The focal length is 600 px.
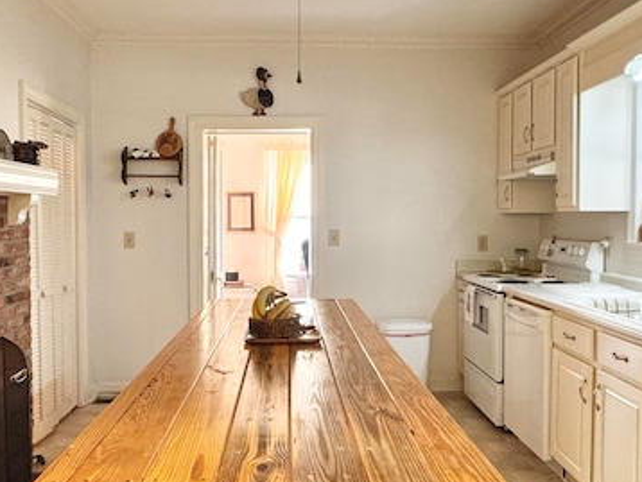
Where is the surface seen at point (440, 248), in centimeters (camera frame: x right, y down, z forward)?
(87, 5, 444)

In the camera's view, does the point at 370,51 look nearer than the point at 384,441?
No

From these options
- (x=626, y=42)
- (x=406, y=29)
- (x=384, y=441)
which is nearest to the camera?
(x=384, y=441)

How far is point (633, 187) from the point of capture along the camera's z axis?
130 inches

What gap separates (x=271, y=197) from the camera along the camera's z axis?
7240 mm

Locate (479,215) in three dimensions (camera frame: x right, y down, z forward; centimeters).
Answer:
(117, -19, 446)

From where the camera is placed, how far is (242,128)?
4.27m

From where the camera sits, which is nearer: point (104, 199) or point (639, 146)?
point (639, 146)

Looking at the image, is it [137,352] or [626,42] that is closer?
[626,42]

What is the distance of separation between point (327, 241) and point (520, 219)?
1442 mm

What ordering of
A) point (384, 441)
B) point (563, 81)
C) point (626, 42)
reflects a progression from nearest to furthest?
point (384, 441) < point (626, 42) < point (563, 81)

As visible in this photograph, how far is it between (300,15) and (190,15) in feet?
2.29

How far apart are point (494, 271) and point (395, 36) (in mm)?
1831

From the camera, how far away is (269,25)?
4.05 metres

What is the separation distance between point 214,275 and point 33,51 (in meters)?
1.95

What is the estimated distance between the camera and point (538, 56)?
14.2 ft

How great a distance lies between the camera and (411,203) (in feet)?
14.5

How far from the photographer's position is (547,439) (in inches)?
119

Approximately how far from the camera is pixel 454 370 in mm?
4489

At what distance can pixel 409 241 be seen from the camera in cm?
443

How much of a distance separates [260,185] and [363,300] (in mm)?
3228

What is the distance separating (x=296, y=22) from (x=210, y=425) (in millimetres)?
3332

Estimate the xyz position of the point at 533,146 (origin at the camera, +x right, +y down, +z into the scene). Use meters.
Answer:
(1.33, -0.60, 3.80)
